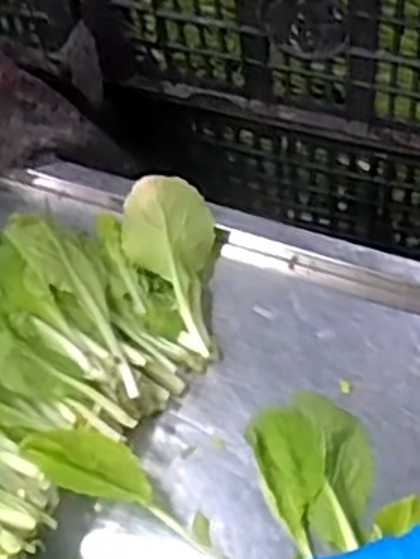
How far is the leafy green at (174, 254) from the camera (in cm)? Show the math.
Edges: (195, 188), (190, 346)
Physical span ≈ 12.0 cm
Apparent span = √((195 - 190)² + (346 - 188)²) = 158 px
Focal length ≈ 860 px
Depth = focal length × physical span / apparent span = 860 × 12.0 / 158 = 65.3 cm
